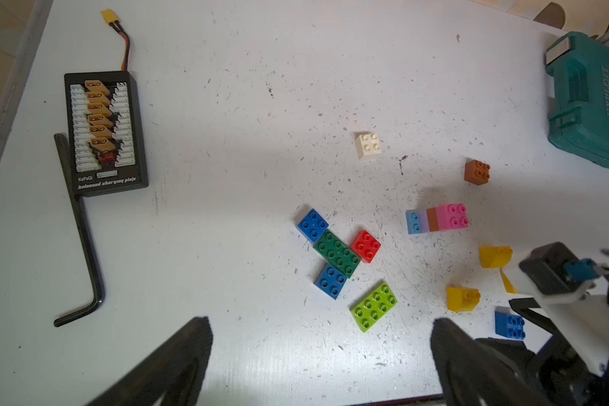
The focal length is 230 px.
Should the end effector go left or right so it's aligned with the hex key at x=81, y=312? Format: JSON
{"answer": "left"}
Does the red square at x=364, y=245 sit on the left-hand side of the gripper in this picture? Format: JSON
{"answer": false}
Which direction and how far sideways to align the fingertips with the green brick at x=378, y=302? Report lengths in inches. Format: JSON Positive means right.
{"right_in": 3.1}
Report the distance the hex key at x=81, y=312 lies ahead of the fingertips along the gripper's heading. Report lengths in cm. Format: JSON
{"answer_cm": 10.6}
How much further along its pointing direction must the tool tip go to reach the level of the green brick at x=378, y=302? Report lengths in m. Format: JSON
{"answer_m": 0.159}
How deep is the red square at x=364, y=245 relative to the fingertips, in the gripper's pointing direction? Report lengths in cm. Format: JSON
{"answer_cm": 19.5}
